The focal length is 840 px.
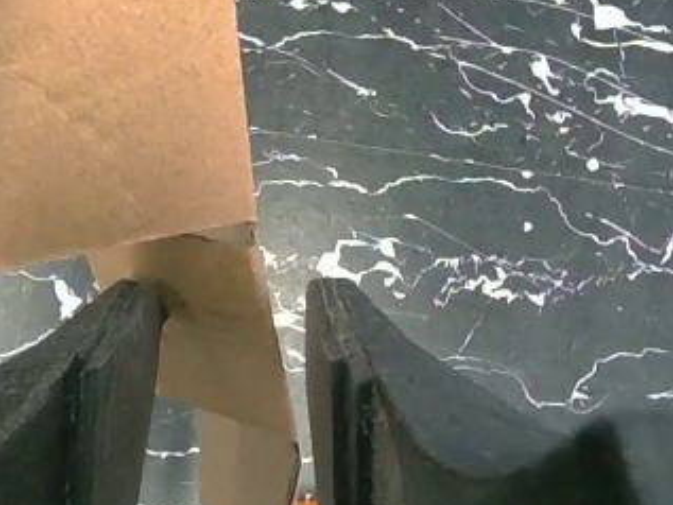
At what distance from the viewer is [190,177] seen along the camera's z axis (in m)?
0.12

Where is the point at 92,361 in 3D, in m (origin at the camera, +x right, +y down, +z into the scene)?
(-0.030, 0.013, 0.102)

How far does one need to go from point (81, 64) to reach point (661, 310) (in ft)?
1.32

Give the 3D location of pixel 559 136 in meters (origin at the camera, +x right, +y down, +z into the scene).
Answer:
(0.115, -0.060, 0.440)

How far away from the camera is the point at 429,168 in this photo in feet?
1.40

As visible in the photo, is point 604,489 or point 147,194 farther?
point 147,194

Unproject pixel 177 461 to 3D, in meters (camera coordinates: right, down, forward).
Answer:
(-0.076, 0.099, 0.398)

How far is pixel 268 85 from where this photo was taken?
16.30 inches

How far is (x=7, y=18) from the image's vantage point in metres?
0.09

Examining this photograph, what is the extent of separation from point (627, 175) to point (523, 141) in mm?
58

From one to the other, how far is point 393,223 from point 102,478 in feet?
1.07

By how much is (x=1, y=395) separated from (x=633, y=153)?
41.1 centimetres

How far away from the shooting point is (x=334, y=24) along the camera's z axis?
42.1 cm

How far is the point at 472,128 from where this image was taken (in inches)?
16.99

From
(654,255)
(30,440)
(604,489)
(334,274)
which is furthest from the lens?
(654,255)

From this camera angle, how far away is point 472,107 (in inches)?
17.01

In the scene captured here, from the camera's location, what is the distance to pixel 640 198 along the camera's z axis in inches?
17.54

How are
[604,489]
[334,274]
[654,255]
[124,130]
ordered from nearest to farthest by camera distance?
[604,489] < [124,130] < [334,274] < [654,255]

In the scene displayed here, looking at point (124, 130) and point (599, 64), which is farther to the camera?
point (599, 64)

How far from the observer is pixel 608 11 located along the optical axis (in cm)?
44.8

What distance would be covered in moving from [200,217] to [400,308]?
307 mm

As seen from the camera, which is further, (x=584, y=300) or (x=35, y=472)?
(x=584, y=300)

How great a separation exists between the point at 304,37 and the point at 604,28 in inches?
6.32
